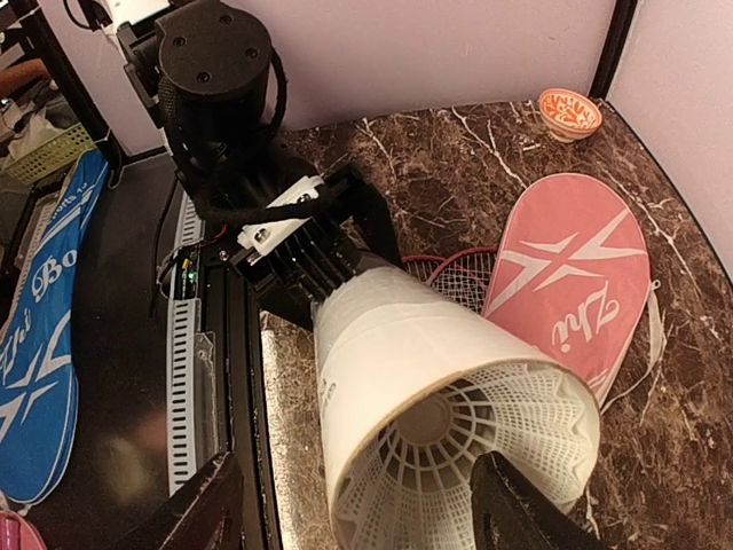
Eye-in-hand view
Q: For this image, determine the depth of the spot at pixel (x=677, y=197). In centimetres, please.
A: ~51.4 cm
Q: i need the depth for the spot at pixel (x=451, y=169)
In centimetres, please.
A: ~57.3 cm
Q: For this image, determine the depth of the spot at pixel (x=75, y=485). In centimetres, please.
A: ~36.7 cm
